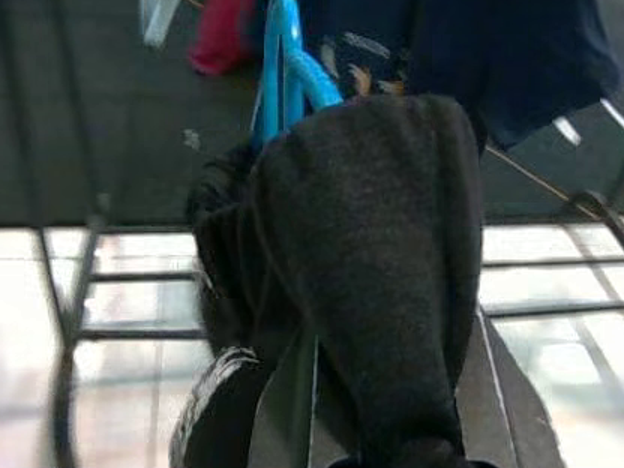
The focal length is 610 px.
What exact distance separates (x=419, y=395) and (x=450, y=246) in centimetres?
1.9

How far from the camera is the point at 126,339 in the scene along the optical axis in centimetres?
88.1

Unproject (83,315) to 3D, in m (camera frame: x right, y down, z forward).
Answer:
(-0.315, 0.111, 0.878)

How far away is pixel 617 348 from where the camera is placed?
3.397ft

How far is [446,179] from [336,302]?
2.1 cm

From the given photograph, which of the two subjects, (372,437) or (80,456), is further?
(80,456)

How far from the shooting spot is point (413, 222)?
75 millimetres

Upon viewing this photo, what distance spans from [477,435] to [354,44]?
57.0 centimetres

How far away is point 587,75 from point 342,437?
51.6cm

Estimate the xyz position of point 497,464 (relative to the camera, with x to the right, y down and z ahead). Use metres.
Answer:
(0.020, 0.025, 0.067)

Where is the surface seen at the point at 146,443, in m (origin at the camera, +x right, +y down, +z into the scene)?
(-0.210, 0.267, 0.817)

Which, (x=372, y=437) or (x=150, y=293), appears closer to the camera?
(x=372, y=437)

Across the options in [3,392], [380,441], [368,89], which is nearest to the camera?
[380,441]

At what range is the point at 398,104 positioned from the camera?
0.089m

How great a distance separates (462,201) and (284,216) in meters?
0.024

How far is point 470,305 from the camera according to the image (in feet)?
0.248

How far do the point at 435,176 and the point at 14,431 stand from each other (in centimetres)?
86.9

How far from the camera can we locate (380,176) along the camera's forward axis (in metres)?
0.079

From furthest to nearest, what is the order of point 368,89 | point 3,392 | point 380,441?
point 3,392
point 368,89
point 380,441

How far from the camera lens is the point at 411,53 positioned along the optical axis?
559 mm

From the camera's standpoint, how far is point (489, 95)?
1.829 ft

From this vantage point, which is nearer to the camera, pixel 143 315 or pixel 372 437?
pixel 372 437

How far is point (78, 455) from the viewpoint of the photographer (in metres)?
0.795
